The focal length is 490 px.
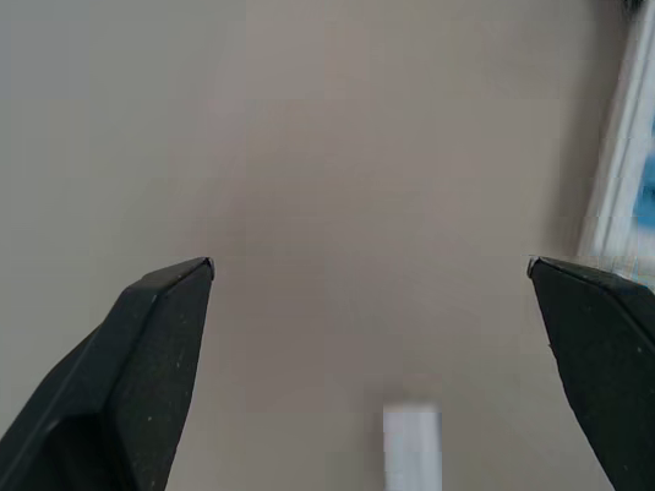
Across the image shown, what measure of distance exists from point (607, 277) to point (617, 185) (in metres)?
0.16

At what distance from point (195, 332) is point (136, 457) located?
31 mm

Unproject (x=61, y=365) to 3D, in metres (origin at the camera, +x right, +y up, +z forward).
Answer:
(-0.035, -0.016, 0.063)

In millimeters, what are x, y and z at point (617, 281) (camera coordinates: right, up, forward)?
(48, -6, 80)

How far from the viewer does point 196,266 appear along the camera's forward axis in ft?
0.31

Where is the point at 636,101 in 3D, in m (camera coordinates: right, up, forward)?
(0.145, 0.068, 0.224)

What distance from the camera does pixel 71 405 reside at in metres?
0.06

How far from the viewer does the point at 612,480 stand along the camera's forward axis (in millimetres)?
76

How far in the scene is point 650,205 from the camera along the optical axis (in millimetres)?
208

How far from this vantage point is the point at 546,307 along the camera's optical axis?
9.9cm

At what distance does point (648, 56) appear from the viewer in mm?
227

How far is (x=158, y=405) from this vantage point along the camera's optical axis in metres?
0.07

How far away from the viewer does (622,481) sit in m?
0.07

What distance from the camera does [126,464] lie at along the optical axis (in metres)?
0.06

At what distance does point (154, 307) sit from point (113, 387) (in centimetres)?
1.5
